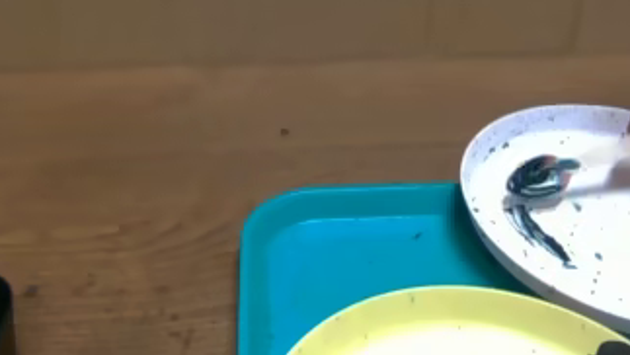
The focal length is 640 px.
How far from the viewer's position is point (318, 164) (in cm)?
45.8

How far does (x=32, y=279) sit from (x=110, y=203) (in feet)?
0.26

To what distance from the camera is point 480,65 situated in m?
0.61

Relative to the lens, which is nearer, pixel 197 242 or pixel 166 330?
pixel 166 330

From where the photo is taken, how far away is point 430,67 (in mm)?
604

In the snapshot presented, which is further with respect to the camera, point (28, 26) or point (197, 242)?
point (28, 26)

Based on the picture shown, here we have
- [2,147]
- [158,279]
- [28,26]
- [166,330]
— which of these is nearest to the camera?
[166,330]

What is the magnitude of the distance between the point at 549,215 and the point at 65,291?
28.2 cm

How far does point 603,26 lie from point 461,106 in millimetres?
210

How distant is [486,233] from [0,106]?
16.40 inches

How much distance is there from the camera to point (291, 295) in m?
0.34

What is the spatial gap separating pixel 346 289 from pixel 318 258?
1.14 inches

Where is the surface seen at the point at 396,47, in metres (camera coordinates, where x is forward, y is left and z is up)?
(0.626, -0.080, 0.128)

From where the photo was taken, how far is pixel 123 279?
353 mm

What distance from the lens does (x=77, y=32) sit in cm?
58.6

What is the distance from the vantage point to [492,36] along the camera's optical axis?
2.065 feet

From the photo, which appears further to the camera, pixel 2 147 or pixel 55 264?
pixel 2 147

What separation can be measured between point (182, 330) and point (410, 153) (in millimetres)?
224

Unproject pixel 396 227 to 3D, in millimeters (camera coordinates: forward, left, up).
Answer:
(393, -49, -30)

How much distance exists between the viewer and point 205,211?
410mm

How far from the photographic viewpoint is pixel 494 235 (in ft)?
1.17

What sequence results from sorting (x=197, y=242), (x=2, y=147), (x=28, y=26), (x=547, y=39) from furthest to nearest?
(x=547, y=39) > (x=28, y=26) > (x=2, y=147) > (x=197, y=242)

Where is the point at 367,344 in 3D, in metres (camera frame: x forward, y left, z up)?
(0.303, -0.024, -0.078)
